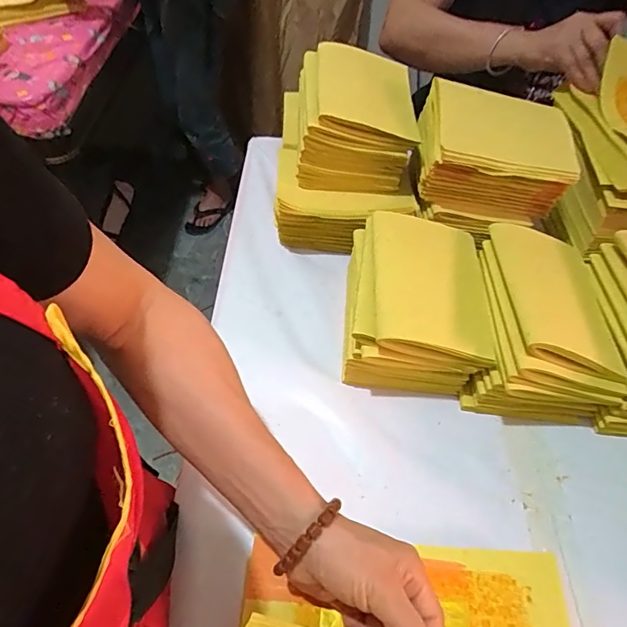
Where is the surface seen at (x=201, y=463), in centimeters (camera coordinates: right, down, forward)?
(-7.6, 10.2, 32.1)

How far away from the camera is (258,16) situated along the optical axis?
1.59m

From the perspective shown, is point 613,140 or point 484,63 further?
point 484,63

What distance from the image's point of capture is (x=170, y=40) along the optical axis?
1452 mm

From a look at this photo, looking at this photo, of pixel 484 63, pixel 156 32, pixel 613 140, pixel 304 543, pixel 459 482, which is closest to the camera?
pixel 304 543

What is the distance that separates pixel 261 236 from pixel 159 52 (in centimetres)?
122.7

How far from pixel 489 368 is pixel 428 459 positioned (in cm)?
10.2

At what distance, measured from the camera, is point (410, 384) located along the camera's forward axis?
0.47 meters

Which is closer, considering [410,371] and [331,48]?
[410,371]

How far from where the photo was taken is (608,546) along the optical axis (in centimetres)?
40.1

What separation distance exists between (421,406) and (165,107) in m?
1.62

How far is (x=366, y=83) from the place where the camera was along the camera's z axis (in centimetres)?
61.7

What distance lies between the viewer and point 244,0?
4.820 ft

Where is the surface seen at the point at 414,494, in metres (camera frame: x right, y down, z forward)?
(0.089, 0.160, 0.419)

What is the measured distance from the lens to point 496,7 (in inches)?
38.19

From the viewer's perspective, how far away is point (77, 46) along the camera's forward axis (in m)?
1.17

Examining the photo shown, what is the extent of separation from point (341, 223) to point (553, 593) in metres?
0.40

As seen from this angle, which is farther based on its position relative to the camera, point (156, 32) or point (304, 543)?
point (156, 32)

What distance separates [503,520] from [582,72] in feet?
1.85

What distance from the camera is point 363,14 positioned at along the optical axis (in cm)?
159.4

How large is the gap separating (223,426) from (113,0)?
1392 mm

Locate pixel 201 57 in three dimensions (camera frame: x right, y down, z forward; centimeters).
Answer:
(-34.5, -79.2, 146.4)

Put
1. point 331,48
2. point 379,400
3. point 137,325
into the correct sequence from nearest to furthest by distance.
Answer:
1. point 137,325
2. point 379,400
3. point 331,48
